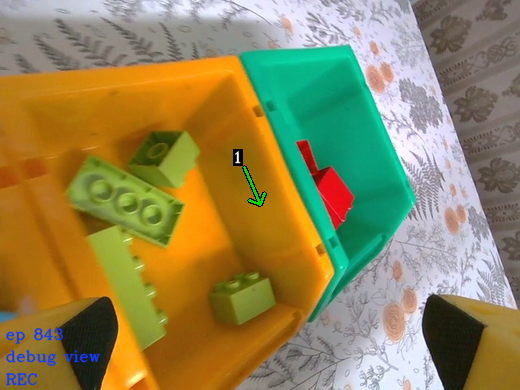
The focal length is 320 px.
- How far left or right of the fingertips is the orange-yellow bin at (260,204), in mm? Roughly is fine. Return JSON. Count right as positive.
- {"right_mm": -4}
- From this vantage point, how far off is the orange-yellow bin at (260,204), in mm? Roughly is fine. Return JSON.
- {"estimate_mm": 197}
